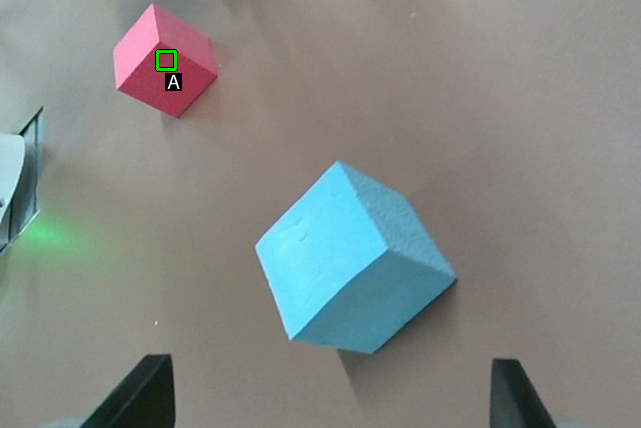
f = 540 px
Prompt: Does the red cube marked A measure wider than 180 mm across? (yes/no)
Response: no

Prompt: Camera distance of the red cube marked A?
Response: approx. 443 mm

